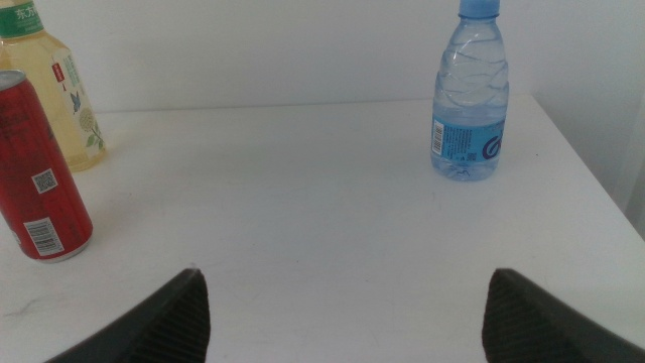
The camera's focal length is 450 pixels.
From the wrist camera, does the can near <40, 171> show up left or right of the gripper? Return JSON.
Answer: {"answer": "left"}
